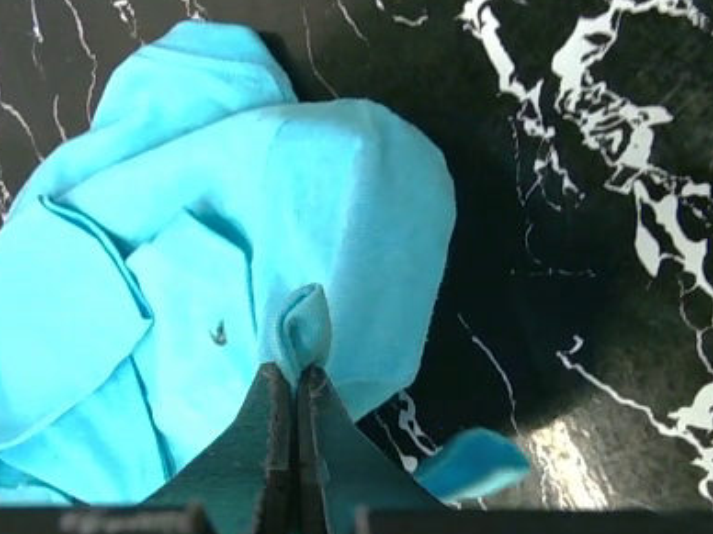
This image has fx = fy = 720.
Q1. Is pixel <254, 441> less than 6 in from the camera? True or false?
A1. true

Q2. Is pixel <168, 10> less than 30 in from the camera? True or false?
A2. true

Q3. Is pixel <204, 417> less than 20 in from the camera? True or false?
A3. true

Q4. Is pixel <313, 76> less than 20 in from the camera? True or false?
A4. true

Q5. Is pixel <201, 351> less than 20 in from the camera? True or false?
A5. true

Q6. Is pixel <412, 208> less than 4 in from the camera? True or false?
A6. false

